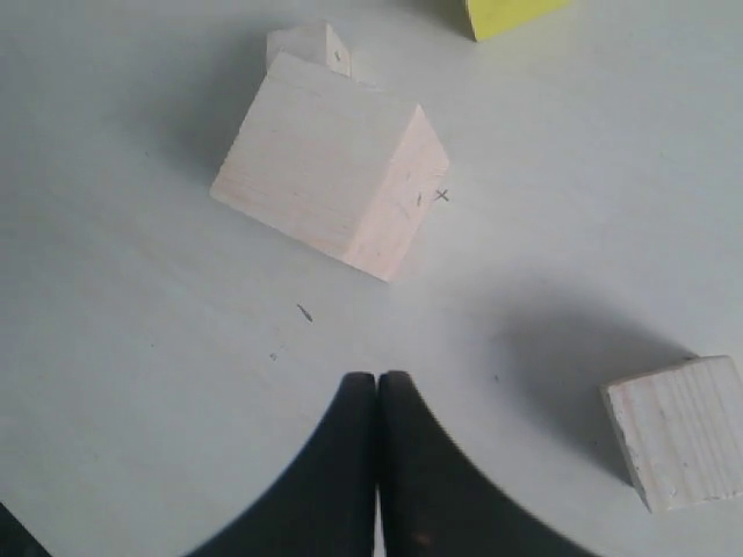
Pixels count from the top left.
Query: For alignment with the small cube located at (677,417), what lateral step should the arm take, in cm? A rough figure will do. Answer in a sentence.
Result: To line the gripper up with the small cube located at (677,417), it needs to move 12 cm right.
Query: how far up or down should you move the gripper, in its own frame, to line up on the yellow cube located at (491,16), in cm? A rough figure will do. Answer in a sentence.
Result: The TCP, moving up or down in gripper coordinates to center on the yellow cube located at (491,16), needs to go 9 cm up.
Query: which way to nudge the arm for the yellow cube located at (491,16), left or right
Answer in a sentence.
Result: Compared with the jaws, the yellow cube located at (491,16) is off to the right.
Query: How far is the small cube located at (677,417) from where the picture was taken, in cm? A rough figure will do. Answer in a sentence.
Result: From the lens, the small cube located at (677,417) is about 23 cm away.
